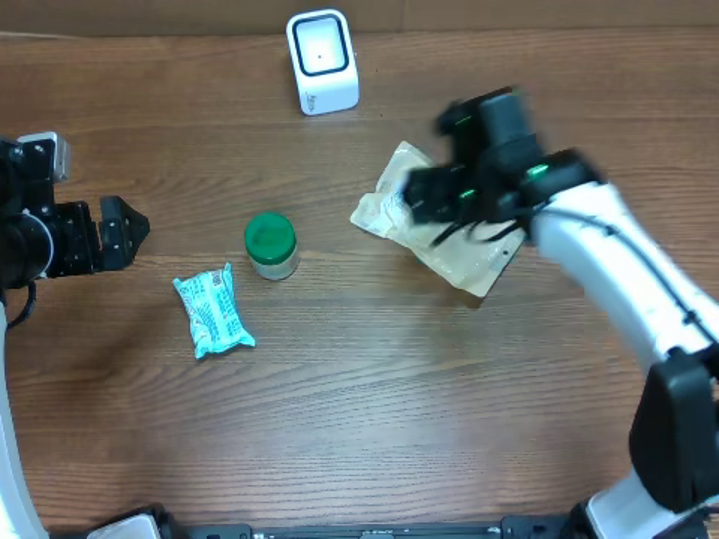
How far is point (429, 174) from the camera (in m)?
0.750
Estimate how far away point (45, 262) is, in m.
0.589
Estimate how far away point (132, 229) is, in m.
0.694
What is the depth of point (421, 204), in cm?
76.9
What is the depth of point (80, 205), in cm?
60.9
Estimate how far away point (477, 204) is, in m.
0.717
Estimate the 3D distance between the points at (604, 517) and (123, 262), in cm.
51.5
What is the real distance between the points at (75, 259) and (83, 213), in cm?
4.3
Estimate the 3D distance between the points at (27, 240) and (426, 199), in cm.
41.2
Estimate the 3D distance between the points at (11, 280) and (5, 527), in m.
0.230
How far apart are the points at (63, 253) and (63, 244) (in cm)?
0.8
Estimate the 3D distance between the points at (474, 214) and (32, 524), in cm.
50.9
